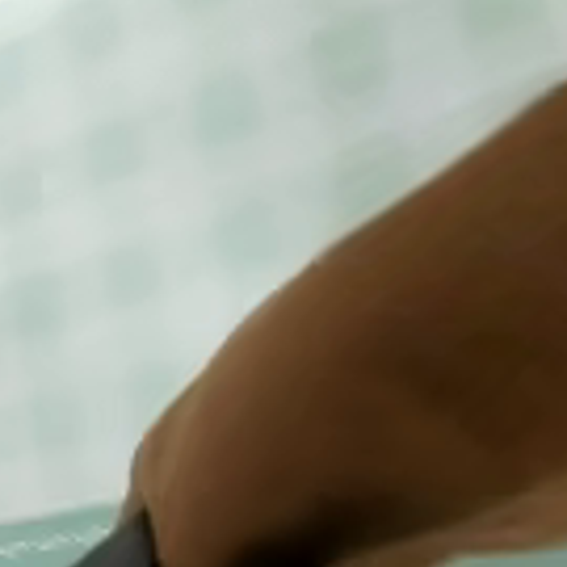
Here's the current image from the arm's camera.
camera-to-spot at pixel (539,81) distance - 50.3cm
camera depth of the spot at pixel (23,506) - 63.6cm
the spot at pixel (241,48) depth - 57.1cm
